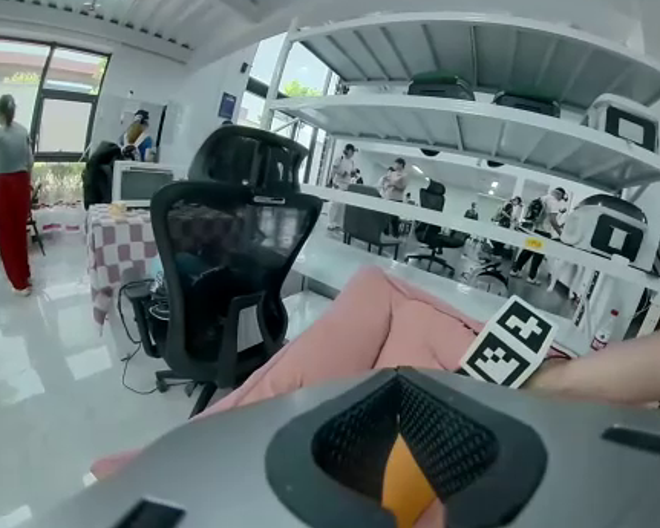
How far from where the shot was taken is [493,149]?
2.915ft

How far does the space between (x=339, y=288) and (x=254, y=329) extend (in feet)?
1.305

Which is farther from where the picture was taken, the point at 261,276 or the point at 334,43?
the point at 334,43

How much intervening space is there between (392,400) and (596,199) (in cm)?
110.3

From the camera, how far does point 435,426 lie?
0.074 meters

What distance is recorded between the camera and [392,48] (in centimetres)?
87.1

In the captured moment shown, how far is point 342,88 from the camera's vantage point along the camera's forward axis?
1423mm

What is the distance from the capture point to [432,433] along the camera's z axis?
7.5 cm

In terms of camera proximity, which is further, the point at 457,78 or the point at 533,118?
the point at 457,78

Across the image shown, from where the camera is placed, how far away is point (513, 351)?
166 millimetres

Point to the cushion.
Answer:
(398, 479)

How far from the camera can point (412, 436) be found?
89mm

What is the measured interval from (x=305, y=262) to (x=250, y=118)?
4.264m

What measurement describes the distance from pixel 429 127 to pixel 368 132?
0.475 meters

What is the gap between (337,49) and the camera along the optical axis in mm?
1013

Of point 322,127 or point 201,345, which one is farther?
point 322,127

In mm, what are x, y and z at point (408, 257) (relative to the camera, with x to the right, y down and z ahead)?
(1006, -73, 2876)

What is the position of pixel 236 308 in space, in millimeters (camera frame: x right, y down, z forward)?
(-286, 135, 708)
